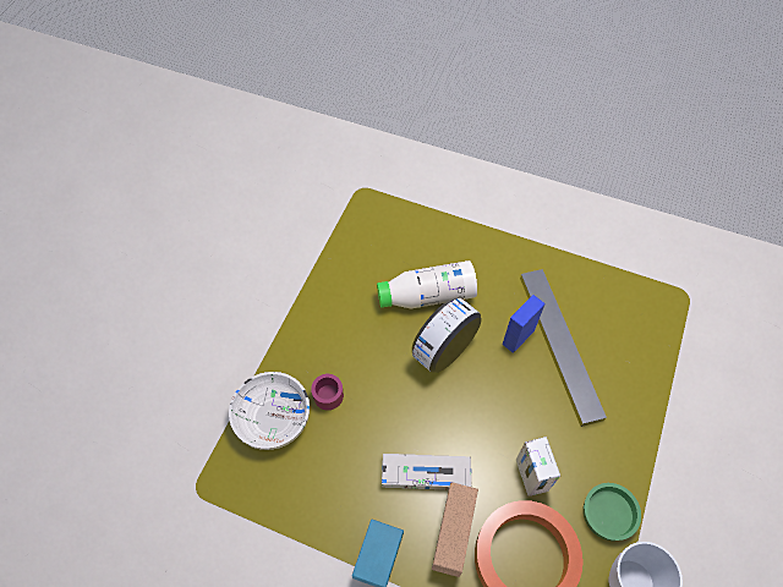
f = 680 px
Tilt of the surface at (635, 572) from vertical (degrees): 90
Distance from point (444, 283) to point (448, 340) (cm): 9.9
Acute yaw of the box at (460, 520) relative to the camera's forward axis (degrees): 15
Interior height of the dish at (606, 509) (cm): 1.1
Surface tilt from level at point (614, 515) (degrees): 0
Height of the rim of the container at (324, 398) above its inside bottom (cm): 2.2
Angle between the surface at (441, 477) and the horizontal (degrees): 0
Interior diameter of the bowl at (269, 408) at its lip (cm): 8.1
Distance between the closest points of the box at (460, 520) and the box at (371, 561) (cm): 3.5
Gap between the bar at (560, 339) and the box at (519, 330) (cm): 0.8
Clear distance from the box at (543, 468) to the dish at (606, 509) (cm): 3.6
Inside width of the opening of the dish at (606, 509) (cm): 4.9
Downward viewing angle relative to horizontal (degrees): 60
